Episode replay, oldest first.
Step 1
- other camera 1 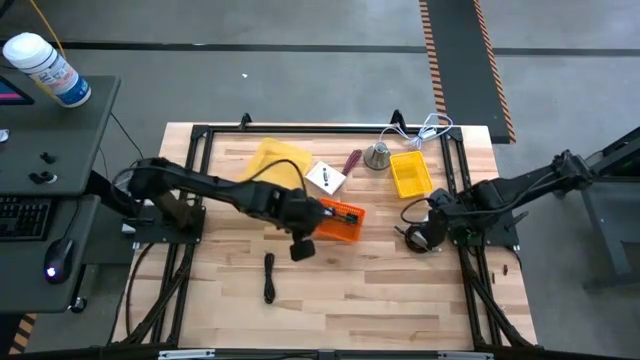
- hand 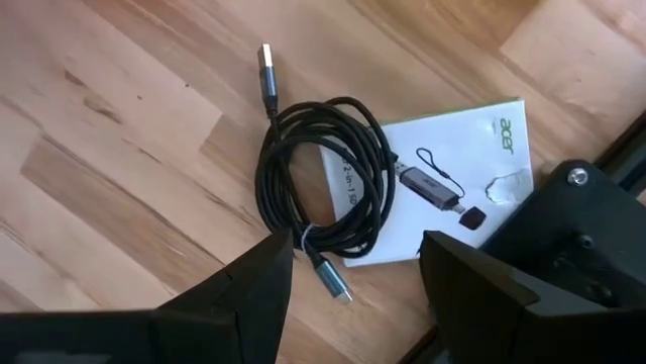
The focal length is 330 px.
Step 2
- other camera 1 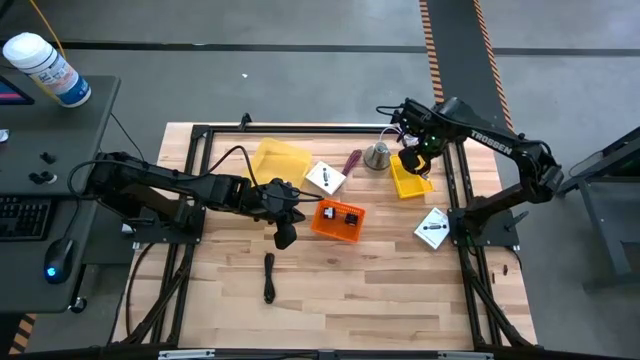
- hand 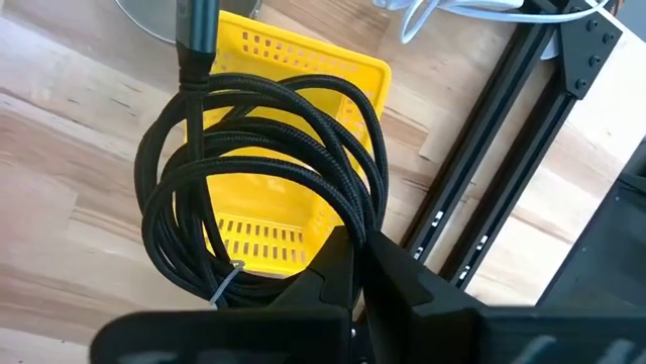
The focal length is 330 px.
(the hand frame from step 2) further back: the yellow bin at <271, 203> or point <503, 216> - Point <503, 216>
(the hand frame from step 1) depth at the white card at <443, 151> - 18.9 centimetres
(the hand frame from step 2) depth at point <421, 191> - 30.3 centimetres
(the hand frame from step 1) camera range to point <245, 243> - 23.3 centimetres
